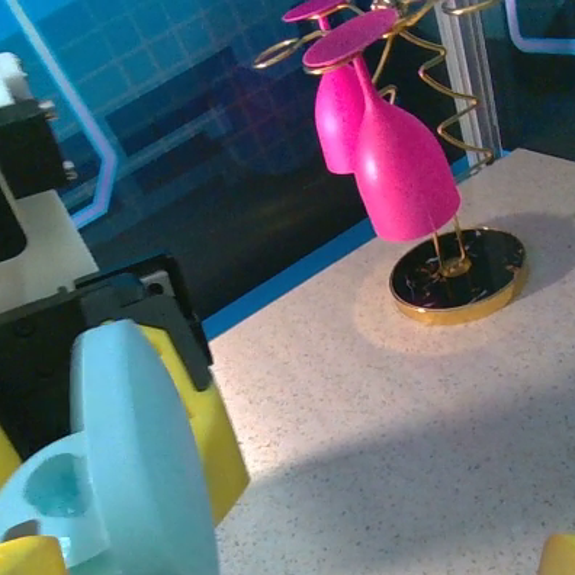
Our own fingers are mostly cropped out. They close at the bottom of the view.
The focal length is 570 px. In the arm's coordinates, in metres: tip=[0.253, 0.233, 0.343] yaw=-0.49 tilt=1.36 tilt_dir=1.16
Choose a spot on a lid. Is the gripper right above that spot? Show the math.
Lid: at (138, 465)
Where the gripper would land: below the picture
Offset right in the picture: about -0.013 m
Offset up in the picture: about 0.002 m
Picture right, in the arm's axes = (cos(yaw), sin(yaw)) = (cos(-0.49), sin(-0.49)) = (0.882, -0.471)
Picture up, in the arm's axes = (-sin(yaw), cos(yaw)) = (0.471, 0.882)
Move = offset right * picture right + offset up * picture up = -0.013 * (0.882, -0.471) + 0.002 * (0.471, 0.882) = (-0.011, 0.008) m
Goal = tip + move = (0.253, 0.233) + (-0.011, 0.008) = (0.242, 0.241) m
Distance to move = sqrt((-0.011)^2 + 0.008^2) = 0.014 m
Lined up (within 0.02 m)? 0.014 < 0.02, so yes
